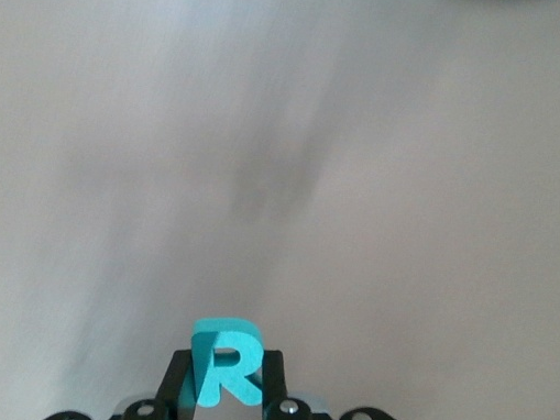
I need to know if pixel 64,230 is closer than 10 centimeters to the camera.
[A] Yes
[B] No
B
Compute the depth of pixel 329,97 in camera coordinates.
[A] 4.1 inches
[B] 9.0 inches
B
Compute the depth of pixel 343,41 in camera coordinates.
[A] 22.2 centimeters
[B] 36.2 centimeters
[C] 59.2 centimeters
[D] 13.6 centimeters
A
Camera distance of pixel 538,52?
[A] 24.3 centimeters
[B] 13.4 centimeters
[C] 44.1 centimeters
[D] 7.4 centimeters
A
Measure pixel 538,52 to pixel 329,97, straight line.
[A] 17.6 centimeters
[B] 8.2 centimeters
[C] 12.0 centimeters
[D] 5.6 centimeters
C
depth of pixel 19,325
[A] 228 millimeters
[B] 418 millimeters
A
